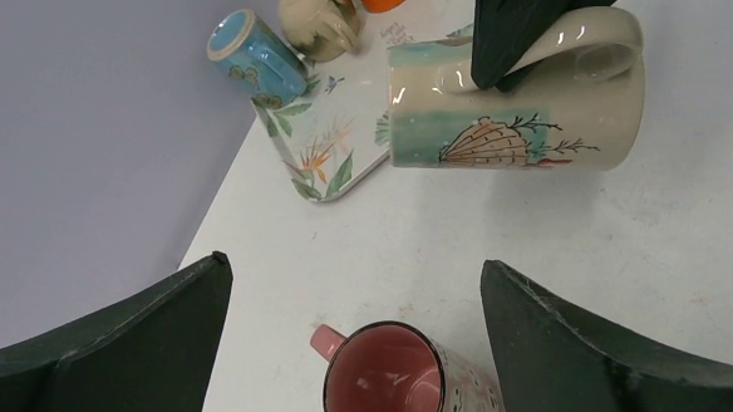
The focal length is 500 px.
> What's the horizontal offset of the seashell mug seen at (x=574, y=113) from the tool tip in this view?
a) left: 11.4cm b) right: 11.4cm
b
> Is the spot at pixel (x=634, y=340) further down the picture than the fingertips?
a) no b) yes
b
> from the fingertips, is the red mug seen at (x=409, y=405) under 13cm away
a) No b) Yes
a
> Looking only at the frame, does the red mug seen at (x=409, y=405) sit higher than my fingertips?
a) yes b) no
b
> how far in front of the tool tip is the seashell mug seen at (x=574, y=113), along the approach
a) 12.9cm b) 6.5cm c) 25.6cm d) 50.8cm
a
